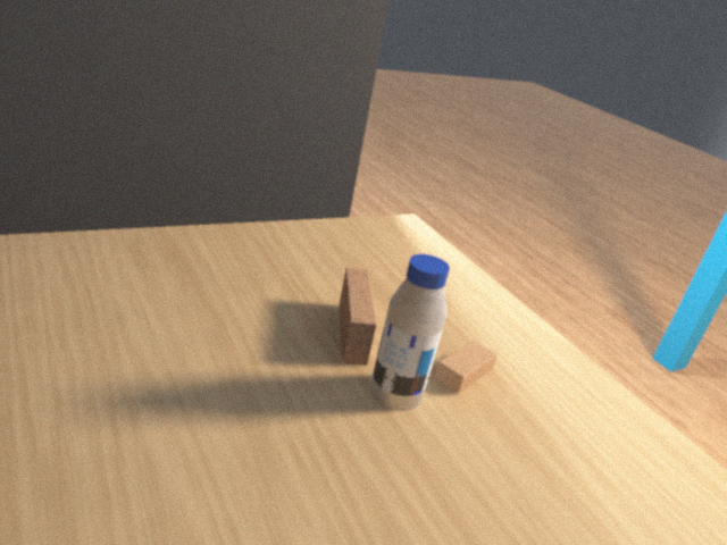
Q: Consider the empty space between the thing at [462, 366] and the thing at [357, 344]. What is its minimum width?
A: 2.3 inches.
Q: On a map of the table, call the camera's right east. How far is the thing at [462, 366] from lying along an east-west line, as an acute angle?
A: 48 deg.
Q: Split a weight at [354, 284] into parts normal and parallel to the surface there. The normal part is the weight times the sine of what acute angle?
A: 90 deg.
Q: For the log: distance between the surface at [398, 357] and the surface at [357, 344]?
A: 2.4 inches.
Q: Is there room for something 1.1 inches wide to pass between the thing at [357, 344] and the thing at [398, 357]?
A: No.
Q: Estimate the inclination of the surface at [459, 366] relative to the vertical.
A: 89 deg.
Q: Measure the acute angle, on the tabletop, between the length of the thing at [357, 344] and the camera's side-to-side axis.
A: 86 deg.
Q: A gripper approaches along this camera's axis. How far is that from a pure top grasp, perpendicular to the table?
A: 62 deg.
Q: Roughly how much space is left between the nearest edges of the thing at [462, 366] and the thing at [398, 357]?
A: 0.8 inches.
